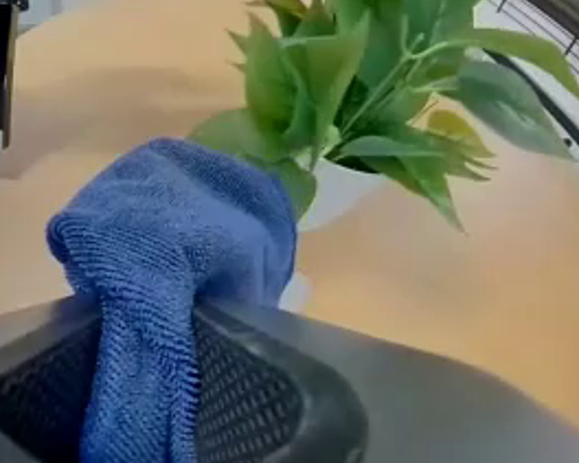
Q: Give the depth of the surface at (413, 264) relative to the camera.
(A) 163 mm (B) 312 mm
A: B
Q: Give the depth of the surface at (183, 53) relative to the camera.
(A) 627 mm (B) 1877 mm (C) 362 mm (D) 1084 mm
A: C
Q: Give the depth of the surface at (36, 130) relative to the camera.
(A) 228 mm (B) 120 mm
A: A
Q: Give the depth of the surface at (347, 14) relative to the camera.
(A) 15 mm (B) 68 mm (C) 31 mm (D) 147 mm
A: D
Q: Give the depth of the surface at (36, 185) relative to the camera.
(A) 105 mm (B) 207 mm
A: B
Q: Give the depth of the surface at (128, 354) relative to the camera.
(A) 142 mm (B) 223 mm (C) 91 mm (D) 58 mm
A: C
